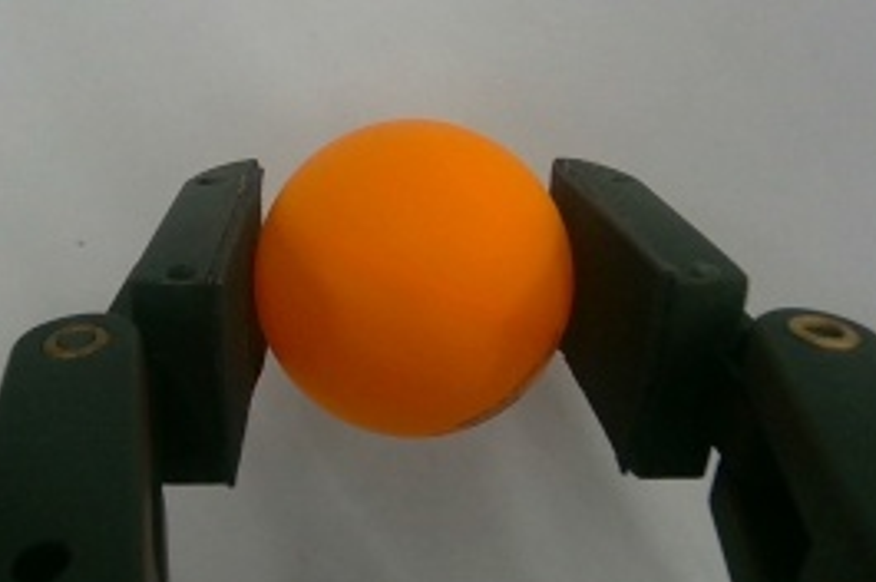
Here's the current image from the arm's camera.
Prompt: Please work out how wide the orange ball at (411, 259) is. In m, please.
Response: 0.041

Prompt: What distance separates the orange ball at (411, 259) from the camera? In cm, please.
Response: 8.7

